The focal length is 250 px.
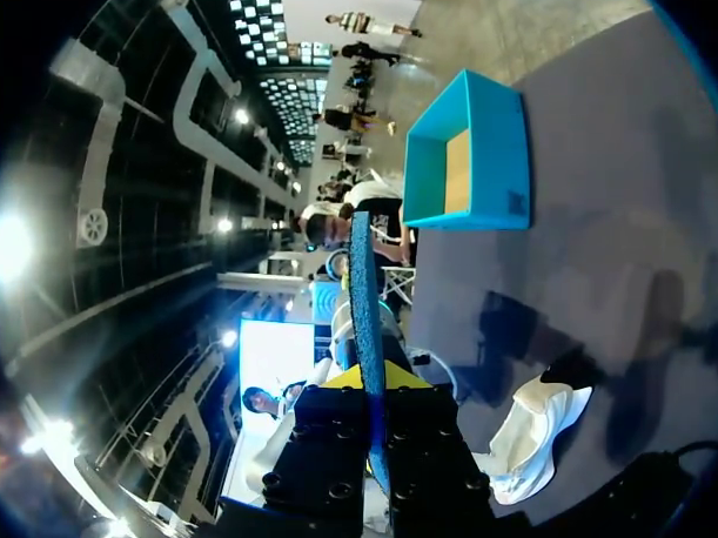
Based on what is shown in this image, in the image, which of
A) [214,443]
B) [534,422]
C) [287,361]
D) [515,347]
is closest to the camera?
[534,422]

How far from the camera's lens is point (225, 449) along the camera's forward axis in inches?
204.35

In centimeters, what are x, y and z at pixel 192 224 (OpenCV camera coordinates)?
(-419.8, -109.7, 511.0)

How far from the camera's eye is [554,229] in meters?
0.309

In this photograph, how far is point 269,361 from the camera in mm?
1853

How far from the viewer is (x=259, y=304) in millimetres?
7057

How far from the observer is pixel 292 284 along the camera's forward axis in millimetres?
5891

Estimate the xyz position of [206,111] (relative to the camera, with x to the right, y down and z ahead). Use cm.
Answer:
(-399.2, -400.0, 445.6)

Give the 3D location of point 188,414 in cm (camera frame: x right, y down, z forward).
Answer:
(-440.0, 360.4, 433.4)

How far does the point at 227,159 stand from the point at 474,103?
7.408 meters

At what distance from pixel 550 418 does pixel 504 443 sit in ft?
0.321

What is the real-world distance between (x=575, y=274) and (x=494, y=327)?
234 mm

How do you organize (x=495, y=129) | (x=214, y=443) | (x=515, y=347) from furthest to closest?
1. (x=214, y=443)
2. (x=515, y=347)
3. (x=495, y=129)

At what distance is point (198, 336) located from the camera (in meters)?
5.351

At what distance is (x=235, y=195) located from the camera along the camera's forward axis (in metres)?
6.611

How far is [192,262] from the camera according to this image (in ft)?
17.200

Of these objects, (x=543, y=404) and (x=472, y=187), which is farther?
(x=472, y=187)

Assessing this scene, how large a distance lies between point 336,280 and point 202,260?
177.65 inches

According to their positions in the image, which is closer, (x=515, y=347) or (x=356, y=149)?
(x=515, y=347)

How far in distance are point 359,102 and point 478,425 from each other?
7.632 metres

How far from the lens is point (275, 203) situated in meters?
7.617

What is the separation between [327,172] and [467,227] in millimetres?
7317

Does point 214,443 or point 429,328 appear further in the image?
point 214,443
